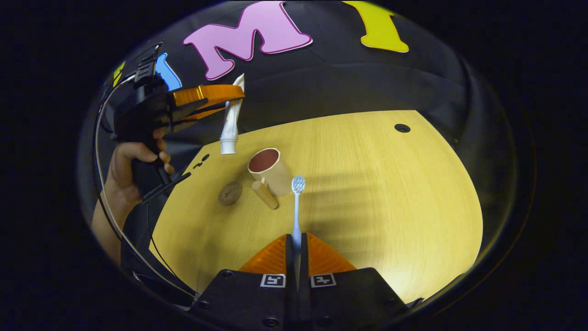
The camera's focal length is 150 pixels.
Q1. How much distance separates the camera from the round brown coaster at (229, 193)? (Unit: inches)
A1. 16.4 in

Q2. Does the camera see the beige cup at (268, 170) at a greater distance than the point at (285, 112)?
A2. no

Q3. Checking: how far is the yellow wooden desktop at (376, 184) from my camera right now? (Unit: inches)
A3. 11.1 in

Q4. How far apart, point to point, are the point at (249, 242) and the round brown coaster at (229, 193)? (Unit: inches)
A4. 7.8 in

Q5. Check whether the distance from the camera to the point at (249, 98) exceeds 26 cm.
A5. yes

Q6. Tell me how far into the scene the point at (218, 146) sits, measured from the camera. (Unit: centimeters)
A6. 68.9 cm

